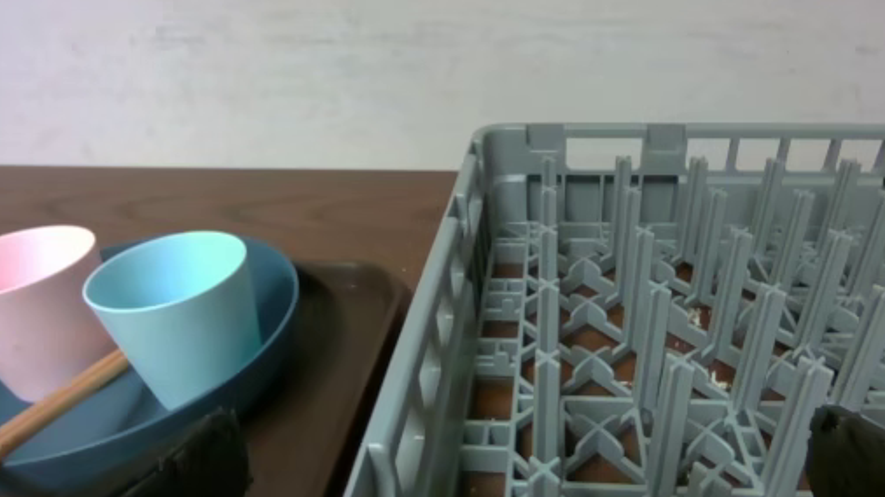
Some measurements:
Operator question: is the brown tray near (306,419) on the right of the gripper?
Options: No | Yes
No

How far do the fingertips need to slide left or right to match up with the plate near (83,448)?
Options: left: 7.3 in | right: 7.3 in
left: 7.3 in

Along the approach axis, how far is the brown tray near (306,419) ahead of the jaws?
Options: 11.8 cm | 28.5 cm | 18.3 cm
18.3 cm

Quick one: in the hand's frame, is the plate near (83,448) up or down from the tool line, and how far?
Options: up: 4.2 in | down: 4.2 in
down: 4.2 in

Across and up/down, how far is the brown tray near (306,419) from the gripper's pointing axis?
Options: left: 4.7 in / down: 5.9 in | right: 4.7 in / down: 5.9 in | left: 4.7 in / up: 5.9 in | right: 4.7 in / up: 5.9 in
left: 4.7 in / down: 5.9 in

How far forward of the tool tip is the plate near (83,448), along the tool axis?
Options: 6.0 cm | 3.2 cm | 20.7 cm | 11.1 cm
11.1 cm

